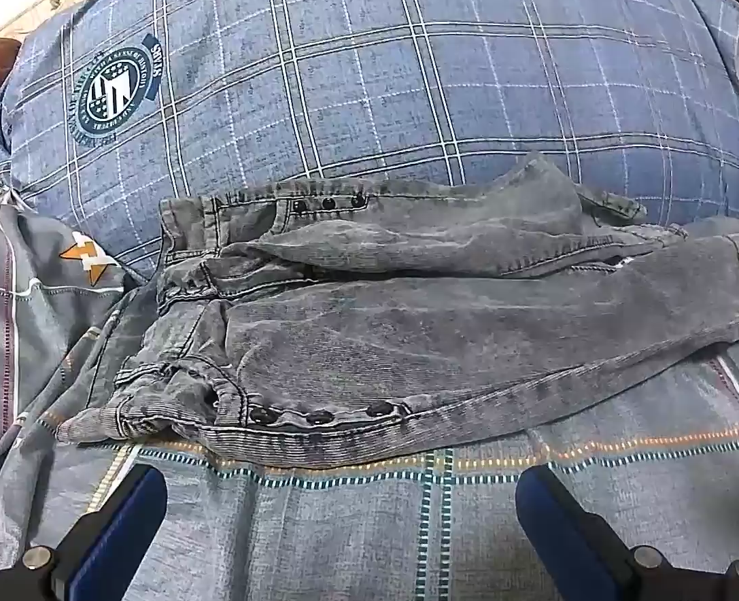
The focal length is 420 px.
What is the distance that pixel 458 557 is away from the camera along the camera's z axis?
0.168 meters

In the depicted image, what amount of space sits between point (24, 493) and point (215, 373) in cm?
17.8

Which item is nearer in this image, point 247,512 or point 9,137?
point 247,512

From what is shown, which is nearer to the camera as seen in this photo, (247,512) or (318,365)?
(247,512)

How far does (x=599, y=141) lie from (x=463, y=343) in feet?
1.371

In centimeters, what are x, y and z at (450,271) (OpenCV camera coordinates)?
(6.6, -2.4, 33.7)

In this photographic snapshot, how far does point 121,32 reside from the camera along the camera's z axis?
13.67 inches

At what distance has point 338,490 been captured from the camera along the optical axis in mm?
207

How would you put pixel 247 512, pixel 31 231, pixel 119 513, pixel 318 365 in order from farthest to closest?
pixel 31 231
pixel 318 365
pixel 247 512
pixel 119 513

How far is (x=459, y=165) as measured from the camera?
1.535 feet

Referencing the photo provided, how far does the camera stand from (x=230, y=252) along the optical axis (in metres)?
0.395

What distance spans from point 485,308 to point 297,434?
0.481ft

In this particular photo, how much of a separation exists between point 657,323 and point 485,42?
34.9 centimetres

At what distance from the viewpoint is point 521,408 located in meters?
0.229

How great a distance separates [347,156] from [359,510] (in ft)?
1.212

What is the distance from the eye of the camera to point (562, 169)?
489 mm

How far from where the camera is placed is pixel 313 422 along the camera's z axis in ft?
0.744

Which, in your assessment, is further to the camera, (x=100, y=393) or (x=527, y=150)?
(x=527, y=150)

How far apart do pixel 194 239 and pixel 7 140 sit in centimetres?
37.0

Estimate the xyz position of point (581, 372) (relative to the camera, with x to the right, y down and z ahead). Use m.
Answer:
(0.136, 0.042, 0.240)

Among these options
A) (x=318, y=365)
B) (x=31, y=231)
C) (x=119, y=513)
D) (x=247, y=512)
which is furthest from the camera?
(x=31, y=231)

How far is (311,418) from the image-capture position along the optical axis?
0.230 meters

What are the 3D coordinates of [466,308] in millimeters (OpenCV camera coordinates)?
(65, 4, 278)
